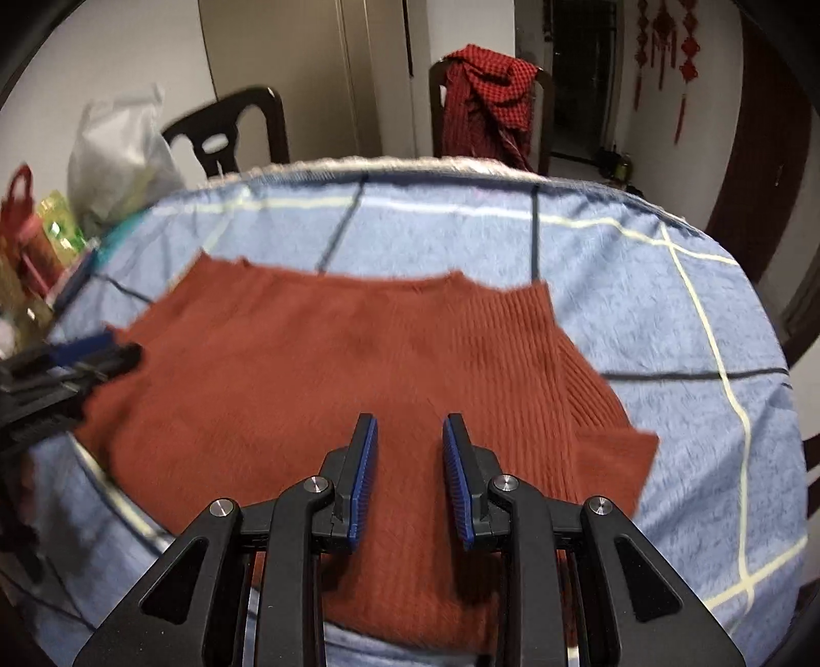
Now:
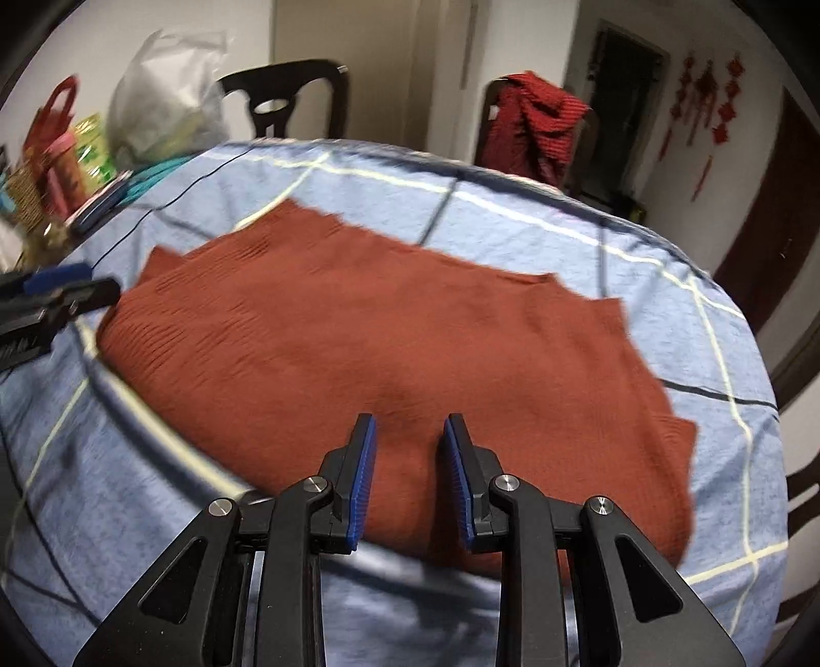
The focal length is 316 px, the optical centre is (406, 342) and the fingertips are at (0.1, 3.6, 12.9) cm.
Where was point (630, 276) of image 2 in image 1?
[573, 247]
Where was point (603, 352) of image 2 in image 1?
[522, 355]
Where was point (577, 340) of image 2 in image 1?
[491, 346]
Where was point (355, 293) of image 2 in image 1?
[257, 339]
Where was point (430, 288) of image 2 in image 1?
[331, 316]
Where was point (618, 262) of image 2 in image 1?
[561, 233]
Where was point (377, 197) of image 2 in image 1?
[288, 227]
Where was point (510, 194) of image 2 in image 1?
[421, 184]
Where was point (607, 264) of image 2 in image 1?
[541, 239]
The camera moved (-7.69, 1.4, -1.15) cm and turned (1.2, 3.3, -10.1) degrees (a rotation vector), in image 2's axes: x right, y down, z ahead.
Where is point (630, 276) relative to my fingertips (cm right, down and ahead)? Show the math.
Same point in image 1: (573, 247)
Lens distortion: too large to triangulate
Depth by eye ≈ 23.4 cm
Right of the camera ≈ 20.8 cm
Down from the camera ≈ -6.1 cm
From the fingertips = (right, down, depth) - fingertips = (20.8, -6.1, 23.4) - (0.1, 3.6, 12.9) = (20.7, -9.7, 10.5) cm
Would the fingertips close on that exact spot? no
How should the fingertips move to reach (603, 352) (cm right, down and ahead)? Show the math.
Same point in image 1: (522, 355)
Lens distortion: too large to triangulate
Depth by eye ≈ 16.3 cm
Right of the camera ≈ 11.9 cm
Down from the camera ≈ 0.6 cm
From the fingertips = (right, down, depth) - fingertips = (11.9, 0.6, 16.3) - (0.1, 3.6, 12.9) = (11.8, -3.0, 3.4) cm
Would the fingertips close on that exact spot? no
